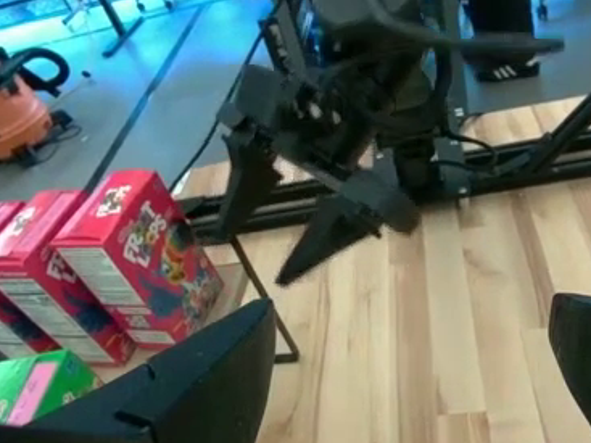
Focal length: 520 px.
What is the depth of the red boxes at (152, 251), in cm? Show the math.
Actual size ≈ 7.9 cm
Opposite edges: (98, 298), (186, 222)
Size in the image = sqrt((186 - 98)^2 + (298 - 222)^2) = 116 px
Depth = focal length * actual size / size in the image = 520 * 7.9 / 116 = 35.4 cm
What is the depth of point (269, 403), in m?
0.526
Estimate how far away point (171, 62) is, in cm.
373.2
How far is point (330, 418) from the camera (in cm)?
49.8
